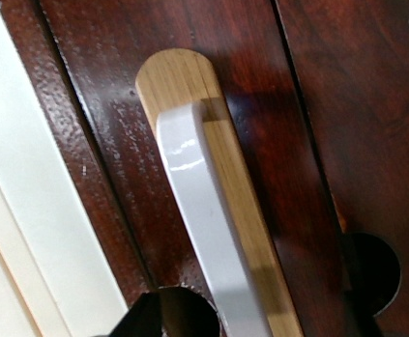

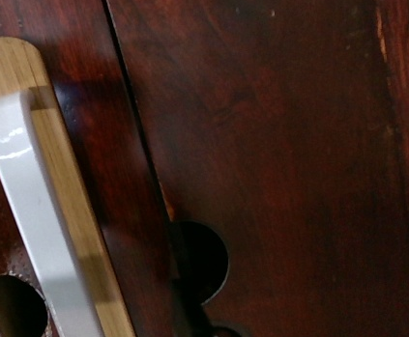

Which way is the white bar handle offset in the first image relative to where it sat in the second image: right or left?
right
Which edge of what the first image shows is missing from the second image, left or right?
left
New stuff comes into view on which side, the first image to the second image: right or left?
right
